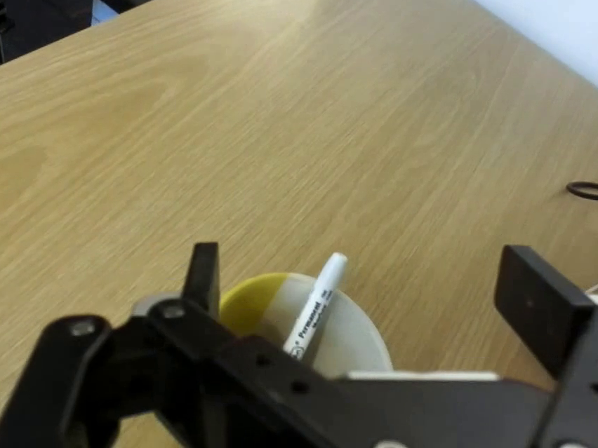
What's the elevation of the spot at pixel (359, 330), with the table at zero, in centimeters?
10.3

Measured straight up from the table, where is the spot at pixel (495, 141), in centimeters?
0.0

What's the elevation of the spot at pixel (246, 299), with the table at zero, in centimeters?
9.1

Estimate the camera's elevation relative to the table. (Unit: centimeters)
32.4

